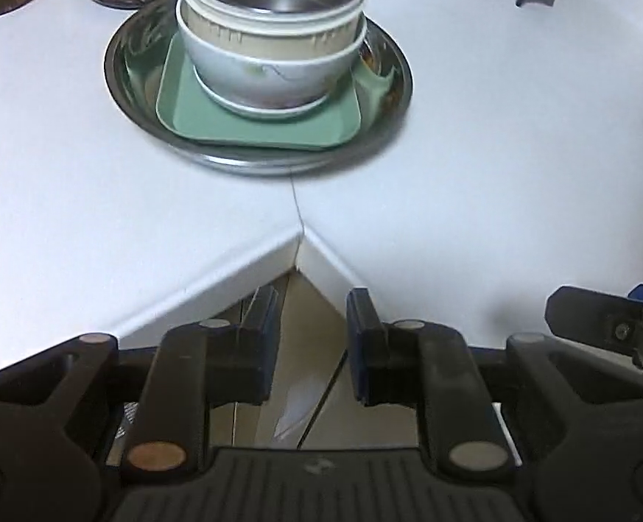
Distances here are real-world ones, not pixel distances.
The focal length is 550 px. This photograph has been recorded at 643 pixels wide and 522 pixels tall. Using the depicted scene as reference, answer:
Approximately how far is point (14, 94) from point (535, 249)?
38.9 centimetres

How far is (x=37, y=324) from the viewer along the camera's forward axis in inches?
10.24

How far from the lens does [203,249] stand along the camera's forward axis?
0.31 meters

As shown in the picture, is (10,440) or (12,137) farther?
(12,137)

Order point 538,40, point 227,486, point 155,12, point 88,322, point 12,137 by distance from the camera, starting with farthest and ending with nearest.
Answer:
1. point 538,40
2. point 155,12
3. point 12,137
4. point 88,322
5. point 227,486

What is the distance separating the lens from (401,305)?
30.7 cm

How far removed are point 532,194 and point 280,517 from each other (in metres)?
0.36

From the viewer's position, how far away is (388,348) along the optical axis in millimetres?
109

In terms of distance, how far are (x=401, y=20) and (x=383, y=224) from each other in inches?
10.12

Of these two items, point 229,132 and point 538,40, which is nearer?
point 229,132

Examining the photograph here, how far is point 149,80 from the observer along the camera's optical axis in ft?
1.17

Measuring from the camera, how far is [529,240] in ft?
1.15

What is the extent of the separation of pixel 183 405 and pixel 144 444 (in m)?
0.01

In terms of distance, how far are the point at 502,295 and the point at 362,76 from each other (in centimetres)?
19.1

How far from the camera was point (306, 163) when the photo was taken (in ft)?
1.06

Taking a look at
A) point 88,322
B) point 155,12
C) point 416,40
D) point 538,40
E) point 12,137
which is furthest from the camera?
point 538,40

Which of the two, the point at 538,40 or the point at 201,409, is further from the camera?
the point at 538,40

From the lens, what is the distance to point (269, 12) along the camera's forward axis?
277mm

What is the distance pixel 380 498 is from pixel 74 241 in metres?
0.28

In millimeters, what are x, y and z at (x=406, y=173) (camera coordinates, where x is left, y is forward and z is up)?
(-58, 367, 59)

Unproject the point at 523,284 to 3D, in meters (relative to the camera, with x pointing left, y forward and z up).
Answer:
(-0.126, 0.328, -0.018)

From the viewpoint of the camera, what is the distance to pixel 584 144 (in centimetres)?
42.4

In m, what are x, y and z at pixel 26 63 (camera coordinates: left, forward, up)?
(0.237, 0.371, 0.148)
